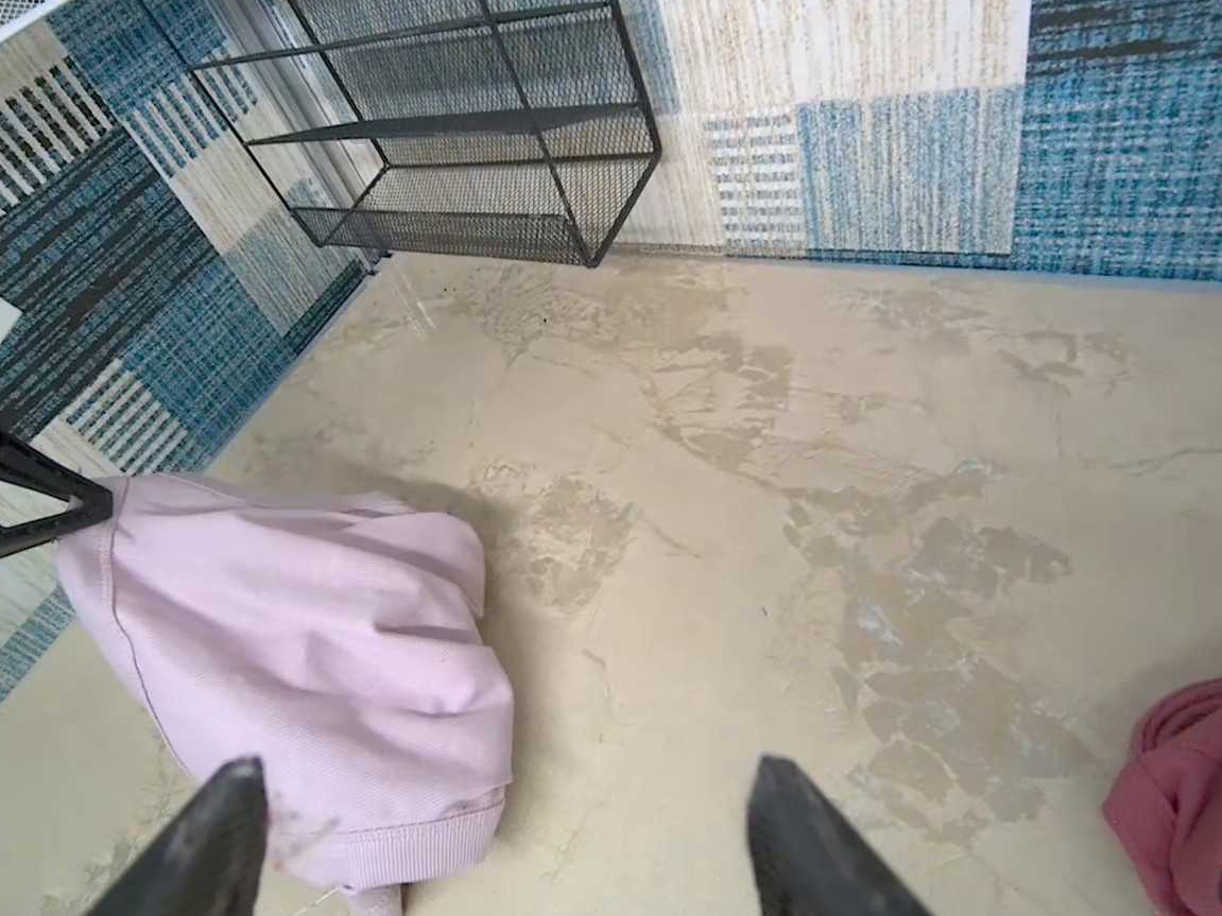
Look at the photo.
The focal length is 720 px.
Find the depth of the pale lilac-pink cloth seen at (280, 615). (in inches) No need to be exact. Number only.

14

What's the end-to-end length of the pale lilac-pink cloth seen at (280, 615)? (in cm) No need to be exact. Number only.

25

